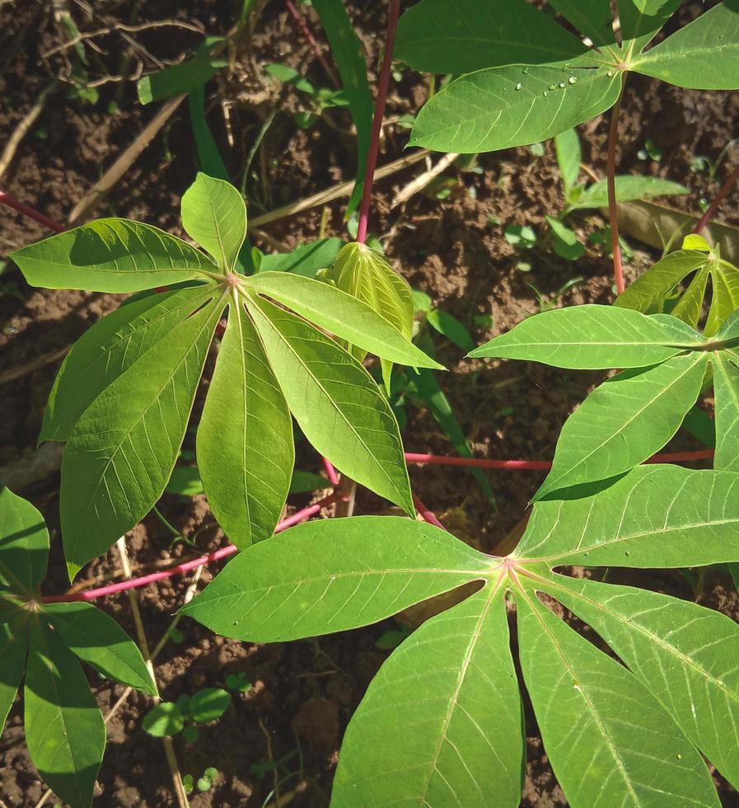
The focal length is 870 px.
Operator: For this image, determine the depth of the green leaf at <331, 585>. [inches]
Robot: 13.3
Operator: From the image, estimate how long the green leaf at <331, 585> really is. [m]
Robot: 0.120
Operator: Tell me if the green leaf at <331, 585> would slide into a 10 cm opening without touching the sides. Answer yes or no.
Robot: Yes
